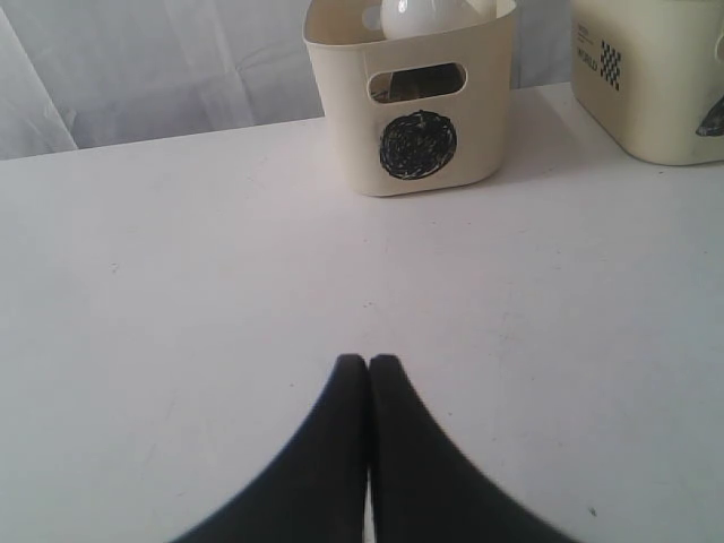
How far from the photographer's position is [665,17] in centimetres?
41.4

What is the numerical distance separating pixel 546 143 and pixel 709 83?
15.6cm

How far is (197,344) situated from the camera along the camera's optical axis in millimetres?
385

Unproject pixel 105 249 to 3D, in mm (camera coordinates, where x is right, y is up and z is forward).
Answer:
(-233, -3, 513)

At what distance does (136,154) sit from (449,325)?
19.69 inches

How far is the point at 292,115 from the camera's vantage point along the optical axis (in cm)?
77.6

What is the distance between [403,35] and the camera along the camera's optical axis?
51.8 centimetres

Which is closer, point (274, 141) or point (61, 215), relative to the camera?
point (61, 215)

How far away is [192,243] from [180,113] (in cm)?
34.6

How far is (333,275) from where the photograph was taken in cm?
43.0

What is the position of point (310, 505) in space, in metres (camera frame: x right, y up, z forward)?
(-0.006, -0.030, 0.066)

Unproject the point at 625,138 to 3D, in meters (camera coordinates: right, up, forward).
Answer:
(0.240, 0.098, 0.511)

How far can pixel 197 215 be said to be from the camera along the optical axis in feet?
1.783

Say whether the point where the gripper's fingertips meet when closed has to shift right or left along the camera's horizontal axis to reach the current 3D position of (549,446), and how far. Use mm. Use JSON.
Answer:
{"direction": "right", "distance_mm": 93}

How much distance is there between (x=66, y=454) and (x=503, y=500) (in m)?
0.325

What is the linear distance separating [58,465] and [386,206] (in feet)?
1.030

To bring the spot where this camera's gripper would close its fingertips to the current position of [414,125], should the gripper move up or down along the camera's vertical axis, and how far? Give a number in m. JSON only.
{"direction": "up", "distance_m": 0.132}

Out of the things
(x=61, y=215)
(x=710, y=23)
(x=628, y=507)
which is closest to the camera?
(x=628, y=507)

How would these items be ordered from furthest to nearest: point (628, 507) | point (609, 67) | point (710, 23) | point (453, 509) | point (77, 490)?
point (609, 67) → point (710, 23) → point (77, 490) → point (628, 507) → point (453, 509)

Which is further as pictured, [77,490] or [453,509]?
[77,490]

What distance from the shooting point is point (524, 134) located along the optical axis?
58.7 cm

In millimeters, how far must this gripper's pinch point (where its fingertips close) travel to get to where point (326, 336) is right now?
256

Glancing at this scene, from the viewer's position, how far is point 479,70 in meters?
0.437

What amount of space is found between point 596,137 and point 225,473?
1.513ft

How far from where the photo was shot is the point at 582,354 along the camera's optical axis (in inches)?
12.99

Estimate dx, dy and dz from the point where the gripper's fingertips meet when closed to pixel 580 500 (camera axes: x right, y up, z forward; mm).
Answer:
(99, -84, 137)

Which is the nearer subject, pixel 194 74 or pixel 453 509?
pixel 453 509
